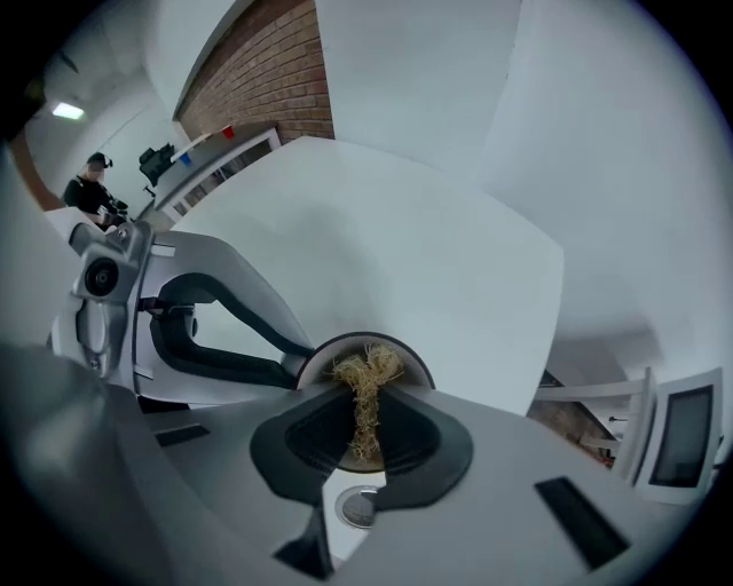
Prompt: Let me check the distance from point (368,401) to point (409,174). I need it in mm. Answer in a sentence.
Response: The distance separating point (368,401) and point (409,174) is roughly 391mm.

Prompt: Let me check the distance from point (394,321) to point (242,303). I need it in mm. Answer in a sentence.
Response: The distance separating point (394,321) and point (242,303) is roughly 153mm.

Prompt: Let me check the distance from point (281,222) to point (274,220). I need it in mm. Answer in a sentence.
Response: The distance separating point (281,222) and point (274,220) is roughly 18mm.

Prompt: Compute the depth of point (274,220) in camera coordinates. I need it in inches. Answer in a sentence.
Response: Looking through the camera, point (274,220) is about 10.6in away.

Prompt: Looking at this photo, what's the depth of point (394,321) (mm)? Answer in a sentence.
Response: From the lens, point (394,321) is about 197mm away.

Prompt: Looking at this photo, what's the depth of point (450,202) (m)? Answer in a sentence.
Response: Point (450,202) is at a depth of 0.278m.

